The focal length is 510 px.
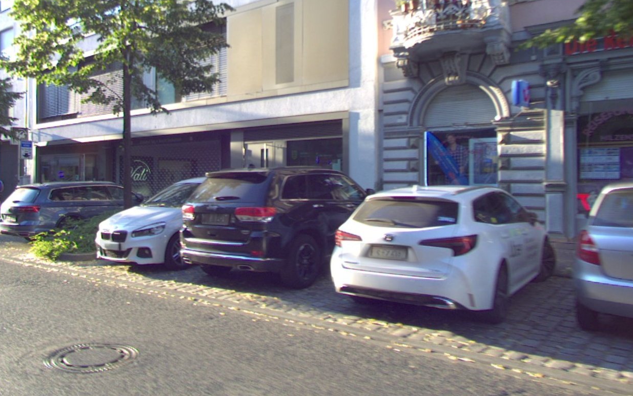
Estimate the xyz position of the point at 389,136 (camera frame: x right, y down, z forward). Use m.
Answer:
(1.80, -1.51, 13.14)

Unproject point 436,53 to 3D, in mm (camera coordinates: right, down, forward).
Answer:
(2763, -3287, 12188)

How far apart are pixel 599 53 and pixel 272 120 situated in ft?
26.4

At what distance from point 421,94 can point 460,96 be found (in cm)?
88

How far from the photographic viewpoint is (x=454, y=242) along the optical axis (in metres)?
5.32

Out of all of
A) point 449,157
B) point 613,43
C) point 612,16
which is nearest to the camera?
point 612,16

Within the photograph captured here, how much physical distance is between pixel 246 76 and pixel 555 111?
8411 mm

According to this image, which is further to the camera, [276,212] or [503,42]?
[503,42]

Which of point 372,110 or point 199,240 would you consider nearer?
point 199,240

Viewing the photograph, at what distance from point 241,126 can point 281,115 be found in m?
1.59

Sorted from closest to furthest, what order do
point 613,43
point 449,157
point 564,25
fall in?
point 564,25 → point 613,43 → point 449,157

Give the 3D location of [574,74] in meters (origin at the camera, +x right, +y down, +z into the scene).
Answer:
(5.17, -2.47, 11.03)

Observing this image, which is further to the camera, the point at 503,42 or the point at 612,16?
the point at 503,42

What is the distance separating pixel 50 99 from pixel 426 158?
17972mm

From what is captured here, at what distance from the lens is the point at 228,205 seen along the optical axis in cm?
696

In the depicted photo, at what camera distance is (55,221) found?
1103cm

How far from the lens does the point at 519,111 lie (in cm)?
1150

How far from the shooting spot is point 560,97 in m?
11.1

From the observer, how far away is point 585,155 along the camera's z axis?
11.3 meters

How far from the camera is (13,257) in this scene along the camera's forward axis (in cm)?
1007

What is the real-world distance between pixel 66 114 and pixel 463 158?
56.4 ft

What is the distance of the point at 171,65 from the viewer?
37.9ft

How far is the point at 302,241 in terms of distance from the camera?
286 inches
